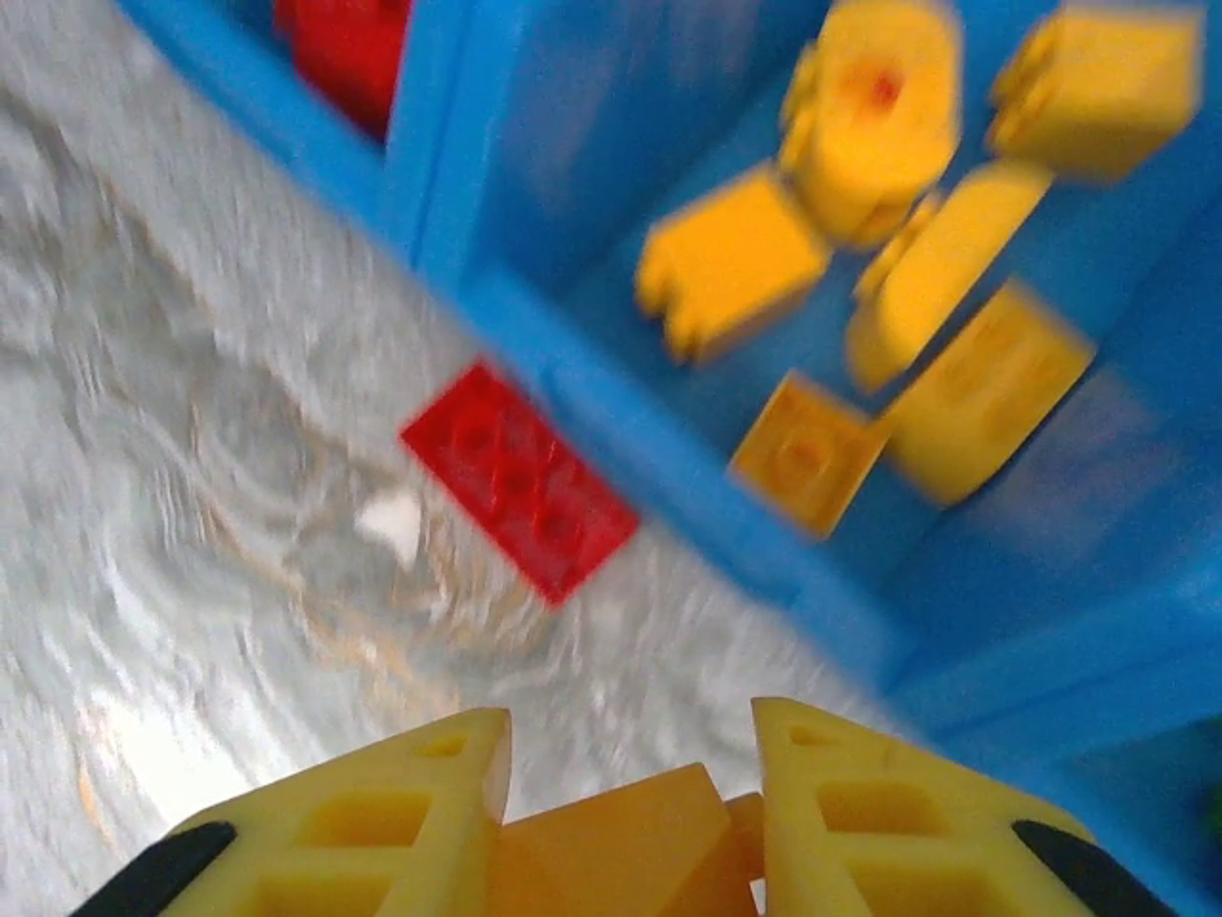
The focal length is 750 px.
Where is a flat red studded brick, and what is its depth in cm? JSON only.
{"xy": [520, 482], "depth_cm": 20.1}
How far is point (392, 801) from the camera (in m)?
0.071
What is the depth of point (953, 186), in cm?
23.2
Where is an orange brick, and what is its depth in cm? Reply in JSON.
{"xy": [621, 851], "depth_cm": 7.9}
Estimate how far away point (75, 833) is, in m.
0.204
